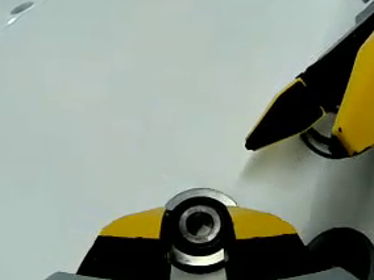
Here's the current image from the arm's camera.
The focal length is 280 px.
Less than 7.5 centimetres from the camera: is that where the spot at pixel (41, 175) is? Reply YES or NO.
NO
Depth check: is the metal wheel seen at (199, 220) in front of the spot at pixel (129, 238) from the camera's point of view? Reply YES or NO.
NO
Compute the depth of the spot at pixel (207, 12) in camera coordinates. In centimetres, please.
28.0
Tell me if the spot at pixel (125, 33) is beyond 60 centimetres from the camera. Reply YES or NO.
NO
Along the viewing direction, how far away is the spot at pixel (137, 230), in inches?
3.7
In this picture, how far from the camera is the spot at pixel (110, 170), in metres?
0.176
